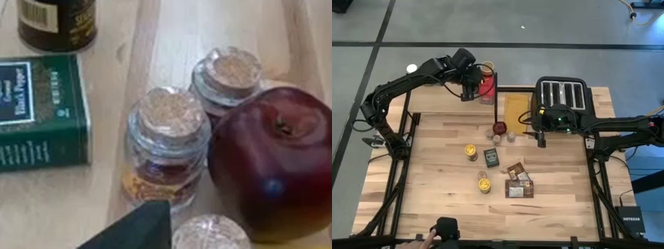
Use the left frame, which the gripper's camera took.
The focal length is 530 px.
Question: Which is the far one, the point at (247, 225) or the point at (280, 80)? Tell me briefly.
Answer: I think the point at (280, 80).

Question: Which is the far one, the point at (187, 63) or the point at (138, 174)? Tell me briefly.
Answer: I think the point at (187, 63).

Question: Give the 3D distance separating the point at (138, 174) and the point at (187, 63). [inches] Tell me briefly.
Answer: That's roughly 4.7 inches.

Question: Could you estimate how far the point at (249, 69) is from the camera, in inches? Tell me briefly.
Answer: I'd estimate 10.6 inches.

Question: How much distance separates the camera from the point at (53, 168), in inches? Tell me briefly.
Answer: Maybe 11.2 inches.

